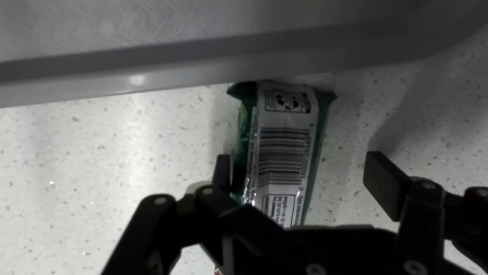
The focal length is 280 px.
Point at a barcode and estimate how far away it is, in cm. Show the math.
Pixel: (283, 141)
Opposite edges: (259, 157), (307, 157)
Span in pixels = 307 - 259 = 48 px
Real span ≈ 2.5 cm
Distance from the camera = focal length · real span / span in pixels = 280 · 2.5 / 48 = 14.6 cm
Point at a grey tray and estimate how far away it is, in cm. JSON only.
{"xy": [141, 45], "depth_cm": 13.8}
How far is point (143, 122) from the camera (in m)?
0.156
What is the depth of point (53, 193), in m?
0.170
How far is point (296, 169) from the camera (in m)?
0.144
